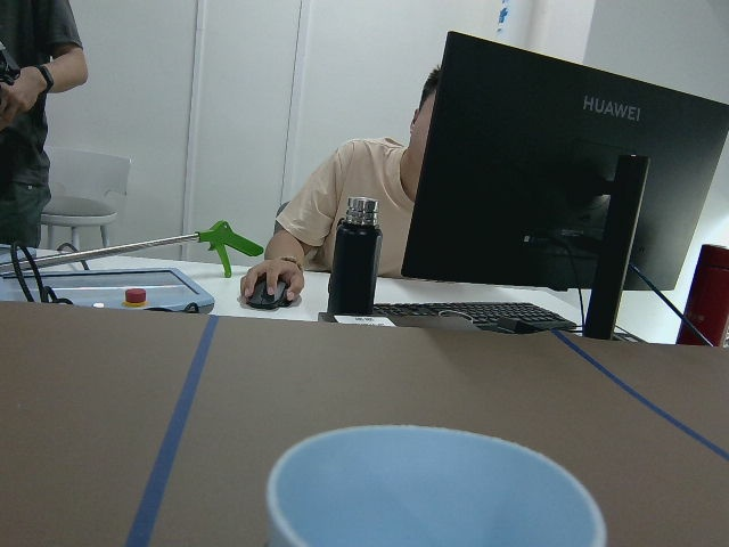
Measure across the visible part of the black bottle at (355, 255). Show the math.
Actual size ≈ 6.5 cm
Opposite edges: (334, 253), (378, 259)
Size in the image = √((378 − 334)² + (259 − 253)²) = 44 px
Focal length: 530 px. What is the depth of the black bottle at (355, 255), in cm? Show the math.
Depth = focal length × actual size / size in the image = 530 × 6.5 / 44 = 78.3 cm
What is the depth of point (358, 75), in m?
2.253
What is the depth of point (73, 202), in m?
2.015
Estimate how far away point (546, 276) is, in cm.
78.3
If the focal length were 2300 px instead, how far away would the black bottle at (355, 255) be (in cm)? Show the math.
Depth = focal length × actual size / size in the image = 2300 × 6.5 / 44 = 339.8 cm
